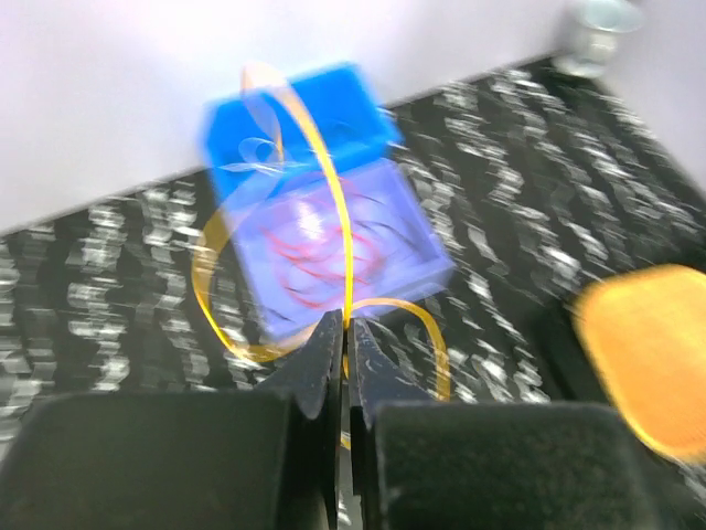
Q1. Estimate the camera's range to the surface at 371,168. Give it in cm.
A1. ~56.8 cm

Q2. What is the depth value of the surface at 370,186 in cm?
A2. ~60.3 cm

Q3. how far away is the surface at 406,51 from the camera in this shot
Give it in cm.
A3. ~62.8 cm

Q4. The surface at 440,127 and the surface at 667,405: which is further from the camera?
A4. the surface at 440,127

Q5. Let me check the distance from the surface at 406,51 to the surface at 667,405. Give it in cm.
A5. ~56.3 cm

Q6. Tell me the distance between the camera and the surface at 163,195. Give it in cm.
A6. ~63.8 cm

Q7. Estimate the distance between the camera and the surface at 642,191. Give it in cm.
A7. ~63.9 cm

